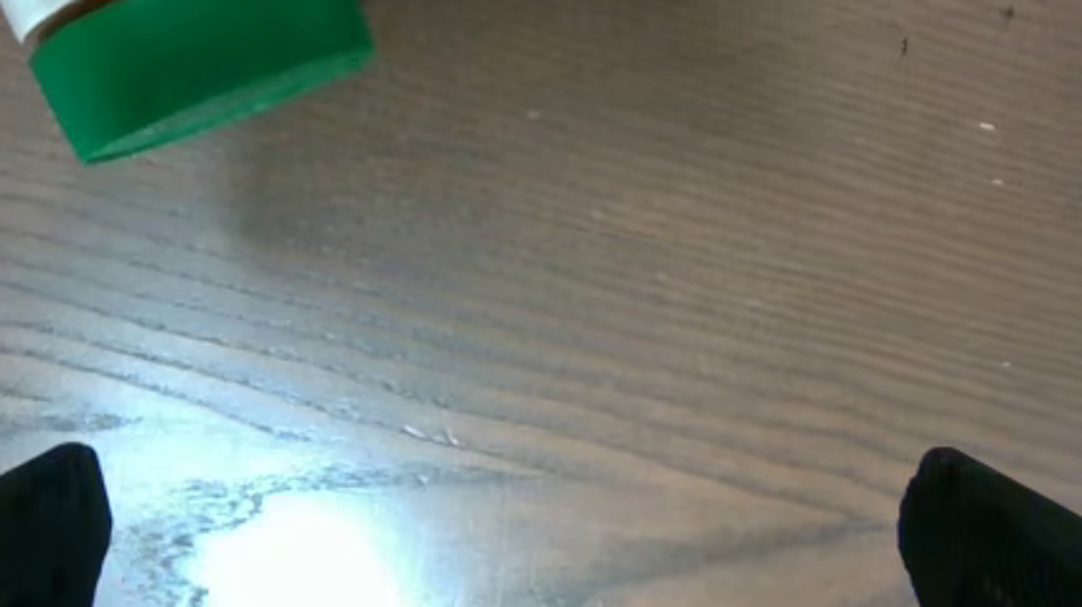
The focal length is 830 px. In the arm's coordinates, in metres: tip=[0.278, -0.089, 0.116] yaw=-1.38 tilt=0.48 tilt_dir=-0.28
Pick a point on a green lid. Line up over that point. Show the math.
Green lid: pixel (207, 54)
Spot straight below the gripper: (383, 311)
Error right in the image ≈ -0.039 m
Error up in the image ≈ 0.058 m
Image right, in the arm's axes = (cos(yaw), sin(yaw)) = (cos(-1.38), sin(-1.38)) = (0.190, -0.982)
Image up, in the arm's axes = (-sin(yaw), cos(yaw)) = (0.982, 0.190)
Move = error right × image right + error up × image up = -0.039 × (0.190, -0.982) + 0.058 × (0.982, 0.190) = (0.050, 0.049) m
Goal = tip + move = (0.278, -0.089) + (0.050, 0.049) = (0.328, -0.040) m
Distance to move = √(0.050² + 0.049²) = 0.070 m
Lined up to begin with (within 0.02 m)? 0.070 ≥ 0.02, so no
